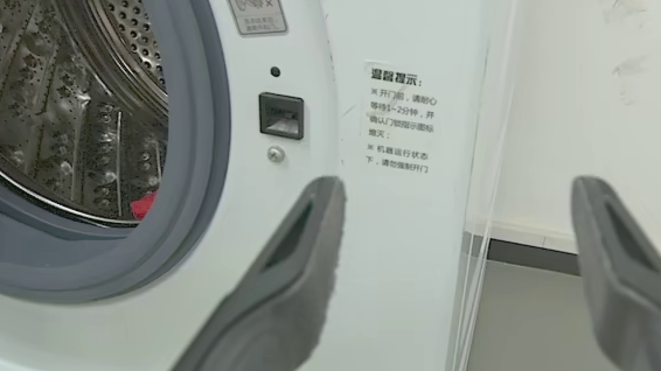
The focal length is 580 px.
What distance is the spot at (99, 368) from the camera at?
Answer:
18.0 inches
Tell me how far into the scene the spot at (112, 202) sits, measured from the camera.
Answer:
21.9 inches
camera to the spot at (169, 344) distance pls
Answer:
16.6 inches
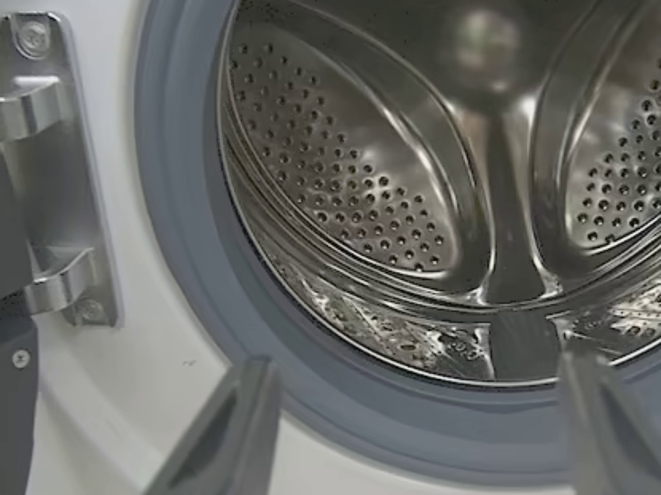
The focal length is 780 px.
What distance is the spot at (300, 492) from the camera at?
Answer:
17.0 inches
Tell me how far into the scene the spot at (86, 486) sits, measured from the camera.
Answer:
16.7 inches
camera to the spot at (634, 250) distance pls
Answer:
28.9 inches
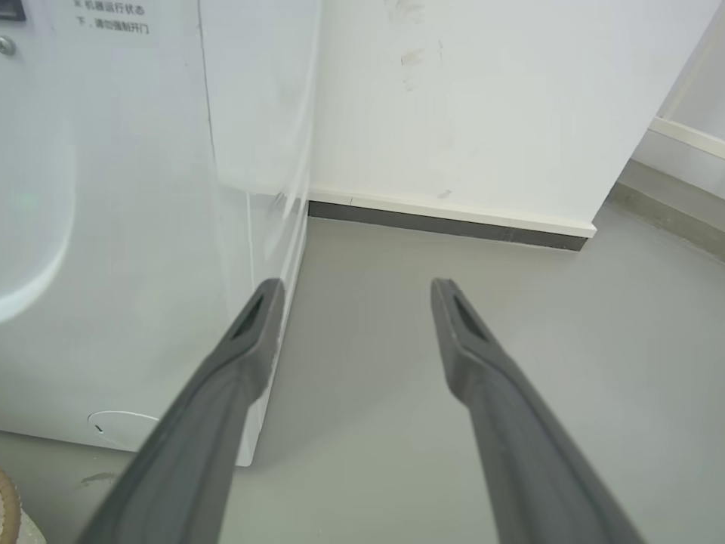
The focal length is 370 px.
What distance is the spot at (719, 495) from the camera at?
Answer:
20.4 inches
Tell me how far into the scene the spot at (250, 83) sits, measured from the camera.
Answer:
9.3 inches
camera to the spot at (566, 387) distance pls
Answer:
24.8 inches
